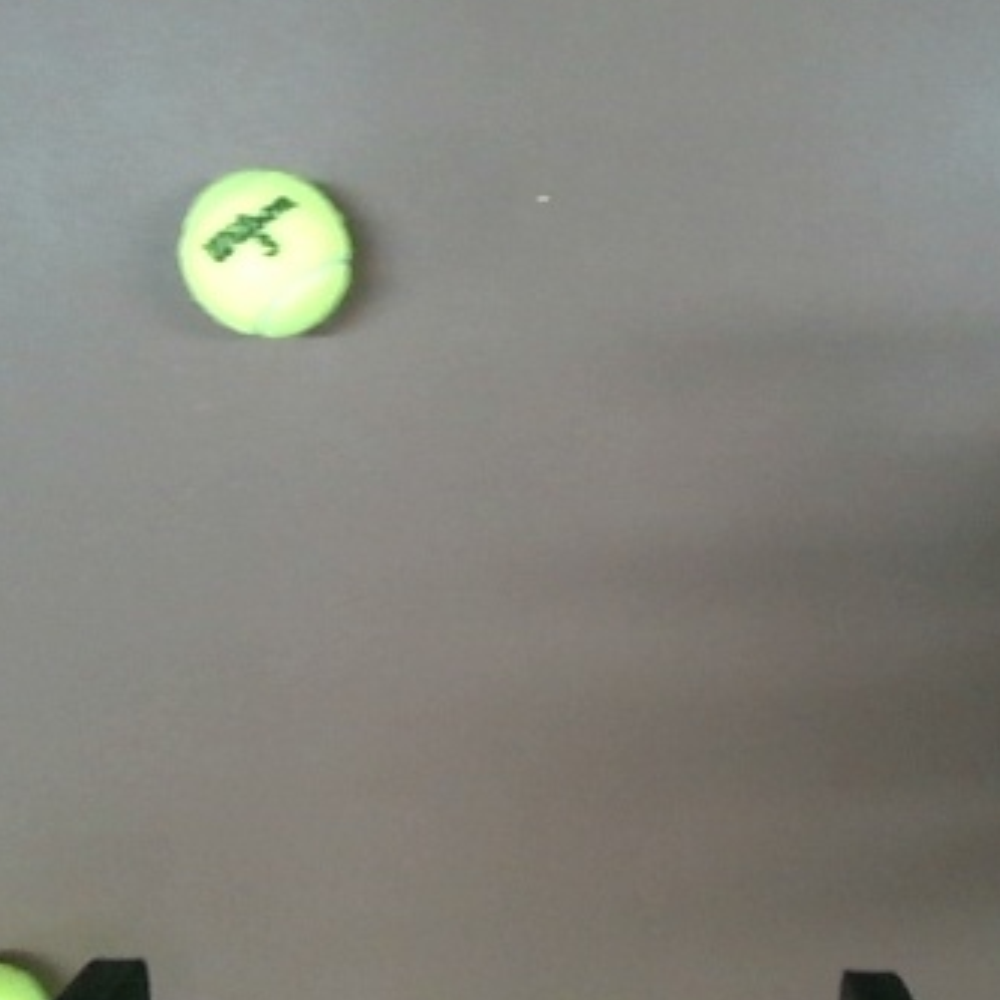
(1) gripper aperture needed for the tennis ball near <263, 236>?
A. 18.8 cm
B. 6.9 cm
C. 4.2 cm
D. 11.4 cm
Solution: B
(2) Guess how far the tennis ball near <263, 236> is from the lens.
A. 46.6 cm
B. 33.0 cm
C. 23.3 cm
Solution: A
